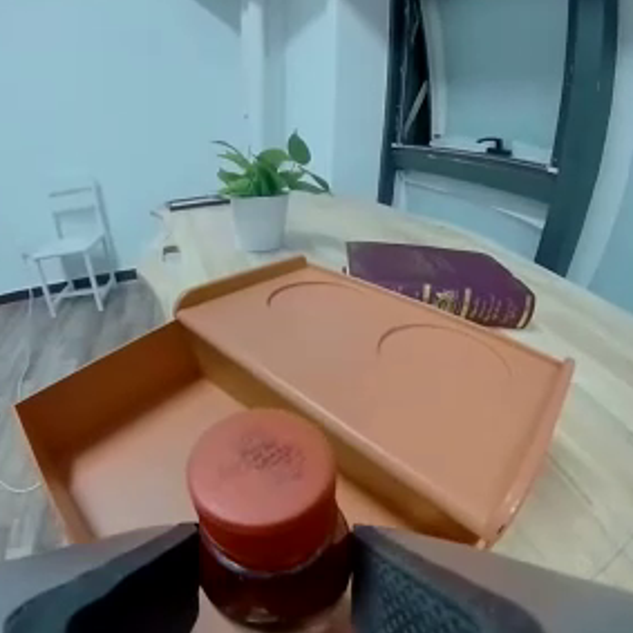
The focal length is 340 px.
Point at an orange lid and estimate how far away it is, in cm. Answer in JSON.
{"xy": [258, 470], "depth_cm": 8.2}
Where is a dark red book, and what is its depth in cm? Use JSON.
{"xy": [461, 282], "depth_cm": 35.9}
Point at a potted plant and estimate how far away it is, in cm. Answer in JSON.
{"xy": [258, 184], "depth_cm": 53.4}
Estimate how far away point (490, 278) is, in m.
0.37
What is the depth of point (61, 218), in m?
2.02
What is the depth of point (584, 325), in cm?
37.4
